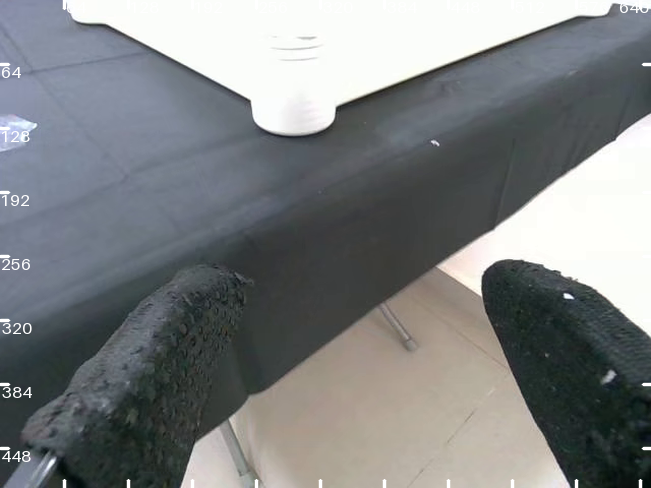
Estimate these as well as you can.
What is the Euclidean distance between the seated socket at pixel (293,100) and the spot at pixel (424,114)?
9 centimetres
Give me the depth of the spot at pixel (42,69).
31 centimetres
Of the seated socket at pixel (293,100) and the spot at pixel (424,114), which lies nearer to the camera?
The seated socket at pixel (293,100)
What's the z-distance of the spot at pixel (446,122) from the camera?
26 centimetres
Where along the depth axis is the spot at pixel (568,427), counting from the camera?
7 centimetres
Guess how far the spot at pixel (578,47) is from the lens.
38 centimetres
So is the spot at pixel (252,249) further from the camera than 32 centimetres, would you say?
No
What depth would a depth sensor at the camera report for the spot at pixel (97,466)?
5 centimetres
